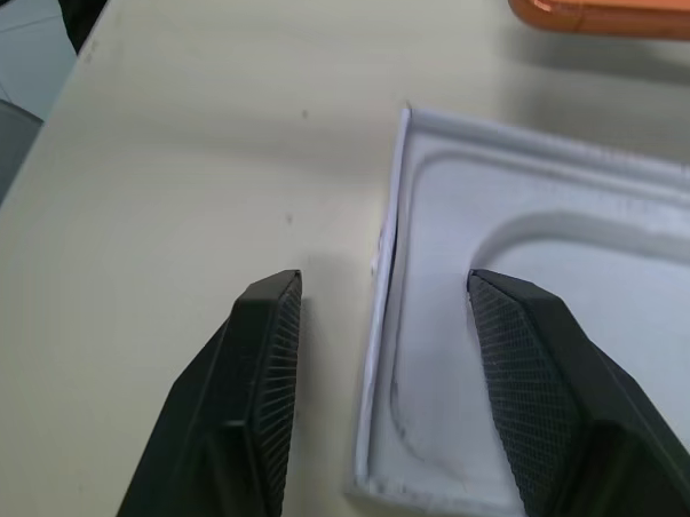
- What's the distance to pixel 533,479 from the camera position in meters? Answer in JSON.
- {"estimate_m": 0.070}
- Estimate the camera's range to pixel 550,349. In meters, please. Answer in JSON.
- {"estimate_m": 0.066}
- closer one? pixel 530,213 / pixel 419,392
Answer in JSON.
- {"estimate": "pixel 419,392"}
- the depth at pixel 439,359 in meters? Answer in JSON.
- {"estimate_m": 0.100}
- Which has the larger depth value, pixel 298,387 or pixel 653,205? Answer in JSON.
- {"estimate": "pixel 653,205"}
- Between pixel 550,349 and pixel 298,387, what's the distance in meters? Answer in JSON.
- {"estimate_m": 0.049}
